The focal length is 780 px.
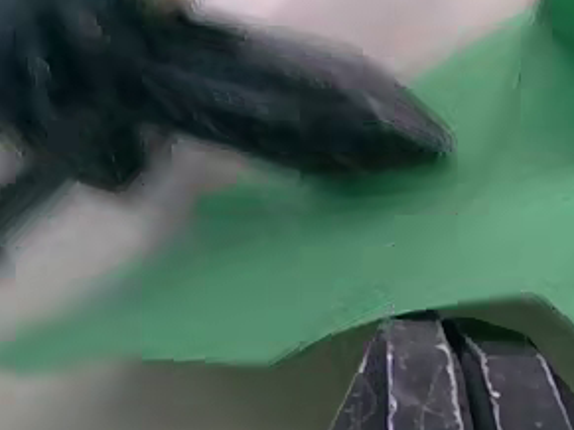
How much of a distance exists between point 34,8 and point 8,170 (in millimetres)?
37

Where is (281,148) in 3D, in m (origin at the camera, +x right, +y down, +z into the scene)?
(-0.001, -0.014, 0.168)

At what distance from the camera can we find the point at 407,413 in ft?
0.222

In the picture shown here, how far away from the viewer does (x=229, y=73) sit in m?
0.173

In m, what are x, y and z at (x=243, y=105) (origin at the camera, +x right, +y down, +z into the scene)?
(-0.009, -0.023, 0.169)

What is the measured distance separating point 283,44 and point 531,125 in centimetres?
5.8

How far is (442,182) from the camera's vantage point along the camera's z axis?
0.169m

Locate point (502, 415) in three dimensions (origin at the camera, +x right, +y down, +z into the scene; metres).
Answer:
(0.019, 0.018, 0.067)

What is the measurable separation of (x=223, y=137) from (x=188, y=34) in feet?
0.081

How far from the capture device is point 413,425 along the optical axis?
66 mm

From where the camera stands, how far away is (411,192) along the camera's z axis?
17.1cm

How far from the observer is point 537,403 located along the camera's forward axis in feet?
0.226

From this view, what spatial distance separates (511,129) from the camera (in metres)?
0.169

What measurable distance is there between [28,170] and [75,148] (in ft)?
0.036

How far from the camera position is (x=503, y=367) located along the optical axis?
7.4cm

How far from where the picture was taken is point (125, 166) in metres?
0.190
